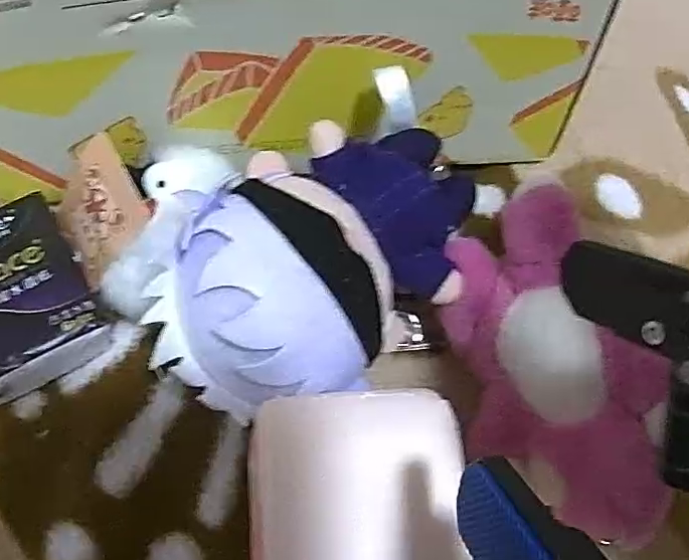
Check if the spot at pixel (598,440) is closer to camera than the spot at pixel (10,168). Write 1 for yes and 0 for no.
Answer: 1
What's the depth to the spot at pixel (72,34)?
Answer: 0.165m
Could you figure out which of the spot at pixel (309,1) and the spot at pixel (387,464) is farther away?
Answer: The spot at pixel (309,1)
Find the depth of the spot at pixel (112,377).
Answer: 0.196m
